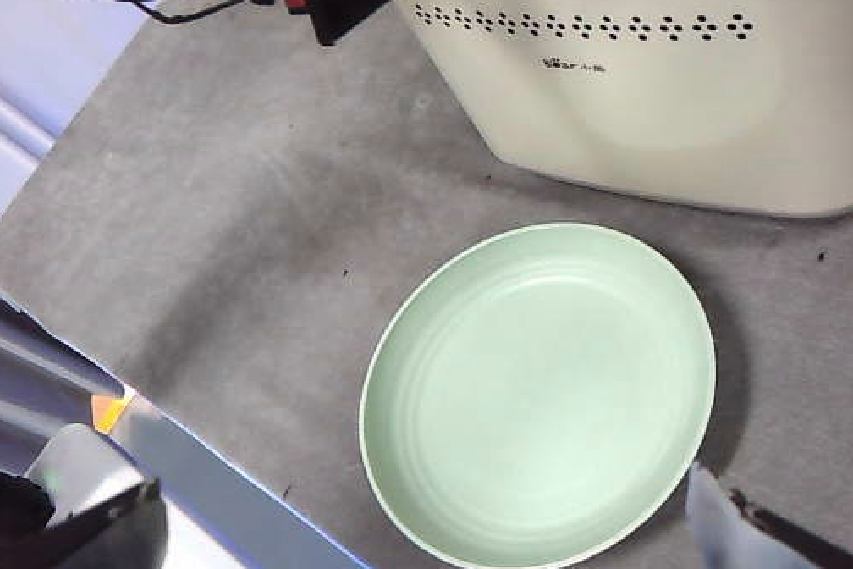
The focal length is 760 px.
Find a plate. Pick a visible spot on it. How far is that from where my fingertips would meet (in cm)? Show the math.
Where the fingertips would meet: pixel (435, 498), depth: about 13.4 cm
Plate: pixel (539, 392), depth: about 41.6 cm
Forward = object depth - fingertip depth = 41.6 - 13.4 = 28.2 cm
Right of the fingertips: about 5.6 cm
Down from the fingertips: about -0.4 cm
Total distance = sqrt(forward^2 + right^2 + down^2) = sqrt(28.2^2 + 5.6^2 + (-0.4)^2) = 28.8 cm
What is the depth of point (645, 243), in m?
0.40
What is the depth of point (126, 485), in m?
0.54
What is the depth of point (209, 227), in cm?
63.4
